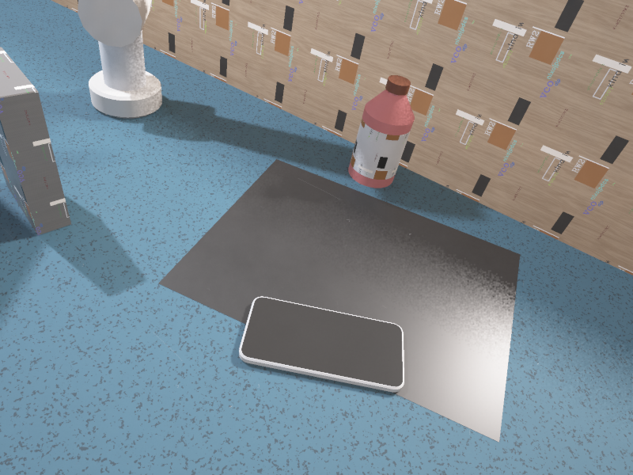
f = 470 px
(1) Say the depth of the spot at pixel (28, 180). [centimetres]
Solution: 46.0
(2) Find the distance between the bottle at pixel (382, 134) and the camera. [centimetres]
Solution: 61.7
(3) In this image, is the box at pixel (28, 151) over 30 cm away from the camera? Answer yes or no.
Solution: yes
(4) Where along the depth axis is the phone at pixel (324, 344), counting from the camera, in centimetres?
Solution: 45.7
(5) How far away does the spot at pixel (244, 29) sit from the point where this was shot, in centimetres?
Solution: 107.3
